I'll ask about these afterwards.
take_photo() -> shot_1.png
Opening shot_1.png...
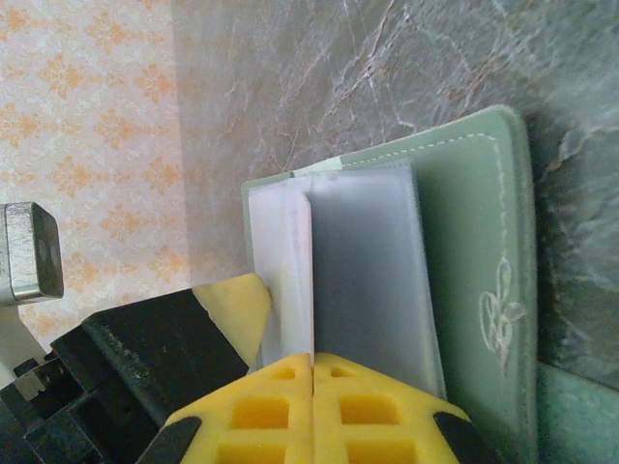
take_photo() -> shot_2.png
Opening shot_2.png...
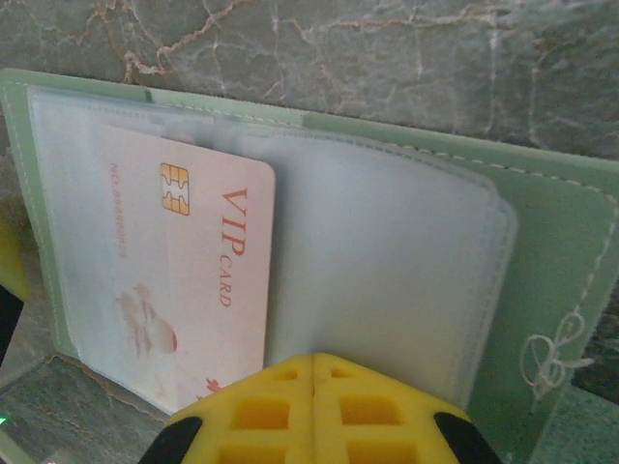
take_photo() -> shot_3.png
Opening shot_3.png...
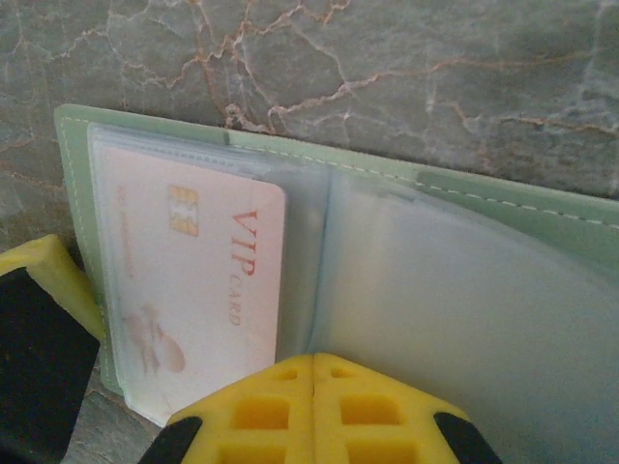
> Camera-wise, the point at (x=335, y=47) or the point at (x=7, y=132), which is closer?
point at (x=335, y=47)
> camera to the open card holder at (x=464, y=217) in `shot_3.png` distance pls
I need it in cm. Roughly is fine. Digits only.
7
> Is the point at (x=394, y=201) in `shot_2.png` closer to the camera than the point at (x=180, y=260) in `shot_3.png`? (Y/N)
Y
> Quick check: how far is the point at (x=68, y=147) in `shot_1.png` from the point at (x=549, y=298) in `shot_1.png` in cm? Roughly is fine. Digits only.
64
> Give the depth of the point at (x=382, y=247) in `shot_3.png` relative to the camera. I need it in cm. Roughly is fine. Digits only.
8
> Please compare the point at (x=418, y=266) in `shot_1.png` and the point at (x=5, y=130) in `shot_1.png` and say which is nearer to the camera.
point at (x=418, y=266) in `shot_1.png`
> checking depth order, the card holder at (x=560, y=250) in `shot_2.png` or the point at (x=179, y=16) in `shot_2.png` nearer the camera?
card holder at (x=560, y=250) in `shot_2.png`
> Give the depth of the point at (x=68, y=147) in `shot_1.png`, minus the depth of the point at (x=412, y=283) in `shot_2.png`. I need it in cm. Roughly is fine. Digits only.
47
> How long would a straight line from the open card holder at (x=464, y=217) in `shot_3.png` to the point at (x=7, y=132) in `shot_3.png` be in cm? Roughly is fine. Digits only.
16
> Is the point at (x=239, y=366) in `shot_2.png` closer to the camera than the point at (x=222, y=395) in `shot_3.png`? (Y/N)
N
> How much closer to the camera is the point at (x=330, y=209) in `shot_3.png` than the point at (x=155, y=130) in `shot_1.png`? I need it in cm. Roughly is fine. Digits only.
51
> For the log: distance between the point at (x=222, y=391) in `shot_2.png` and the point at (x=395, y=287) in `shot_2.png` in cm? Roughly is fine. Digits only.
4
